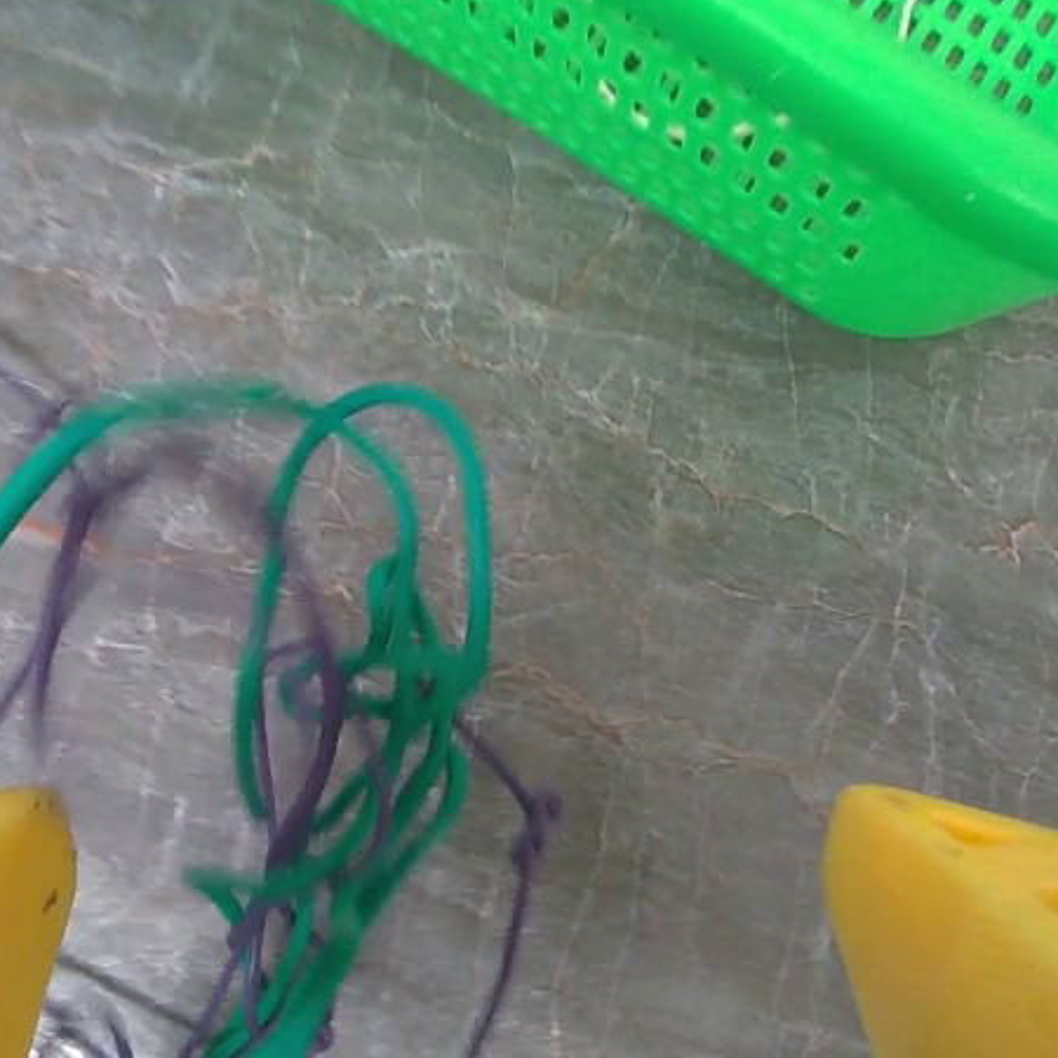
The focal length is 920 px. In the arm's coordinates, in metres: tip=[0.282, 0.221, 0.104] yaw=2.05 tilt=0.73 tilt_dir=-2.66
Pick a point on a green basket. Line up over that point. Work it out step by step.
Green basket: at (744, 142)
Where the gripper would land: (450, 793)
Offset right in the image ~ 0.049 m
Offset up in the image ~ 0.104 m
Image right, in the arm's axes = (cos(yaw), sin(yaw)) = (cos(2.05), sin(2.05)) = (-0.461, 0.887)
Image up, in the arm's axes = (-sin(yaw), cos(yaw)) = (-0.887, -0.461)
Move = offset right * image right + offset up * image up = 0.049 * (-0.461, 0.887) + 0.104 * (-0.887, -0.461) = (-0.115, -0.004) m
Target = tip + move = (0.282, 0.221) + (-0.115, -0.004) = (0.167, 0.217) m
Length of the move = sqrt((-0.115)**2 + (-0.004)**2) = 0.115 m
Lined up before moving (within 0.02 m)? 0.115 >= 0.02, so no
